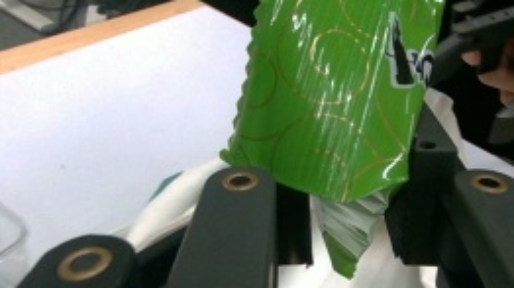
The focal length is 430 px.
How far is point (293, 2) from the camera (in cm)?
9.3
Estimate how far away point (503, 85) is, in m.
0.318
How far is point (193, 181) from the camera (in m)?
0.286
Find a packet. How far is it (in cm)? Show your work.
Location: (348, 61)
Endpoints: (247, 49), (425, 89)
Size in pixels = sqrt((425 - 247)^2 + (89 - 49)^2) = 182 px
Actual size: about 4.0 cm
Distance from the camera = focal length * actual size / size in pixels = 430 * 4.0 / 182 = 9.5 cm
